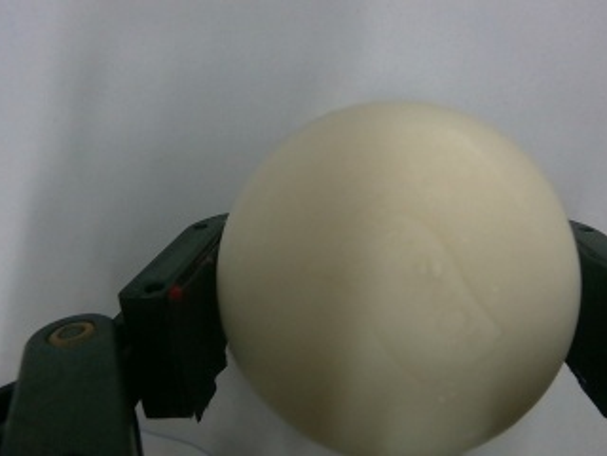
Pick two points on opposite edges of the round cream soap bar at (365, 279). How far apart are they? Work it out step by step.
True size ≈ 6.4 cm
Edge pixels: (217, 279), (579, 279)
Size in the image = 579 − 217 = 362 px
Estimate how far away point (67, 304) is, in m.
0.109
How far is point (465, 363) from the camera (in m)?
0.065
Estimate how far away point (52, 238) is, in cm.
10.8
